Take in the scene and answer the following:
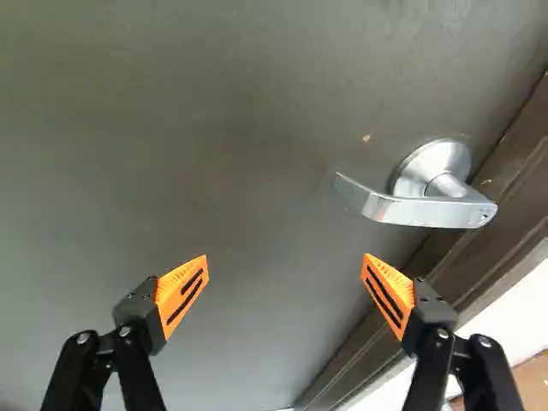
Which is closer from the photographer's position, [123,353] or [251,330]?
[123,353]

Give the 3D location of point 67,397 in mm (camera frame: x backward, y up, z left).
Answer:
(-75, -73, 85)

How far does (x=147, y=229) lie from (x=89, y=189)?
0.193ft

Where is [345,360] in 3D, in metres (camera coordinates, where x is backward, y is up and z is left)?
(-0.459, -0.333, -0.144)

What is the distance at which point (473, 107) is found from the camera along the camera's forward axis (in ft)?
0.617

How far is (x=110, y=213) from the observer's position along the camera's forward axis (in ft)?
0.640

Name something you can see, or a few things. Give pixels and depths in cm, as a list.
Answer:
- silver lever handle (432, 205): 16.0 cm

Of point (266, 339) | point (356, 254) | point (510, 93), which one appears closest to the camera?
point (510, 93)

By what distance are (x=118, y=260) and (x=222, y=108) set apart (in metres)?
0.206

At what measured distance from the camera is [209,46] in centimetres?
13.6

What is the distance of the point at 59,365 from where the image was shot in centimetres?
8.6

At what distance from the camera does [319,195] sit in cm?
21.9

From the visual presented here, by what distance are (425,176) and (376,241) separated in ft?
0.333

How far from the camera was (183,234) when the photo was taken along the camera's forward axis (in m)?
0.221

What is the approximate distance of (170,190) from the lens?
19.0 centimetres

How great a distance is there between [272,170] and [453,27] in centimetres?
17.9

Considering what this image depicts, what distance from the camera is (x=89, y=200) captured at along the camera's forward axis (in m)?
0.186
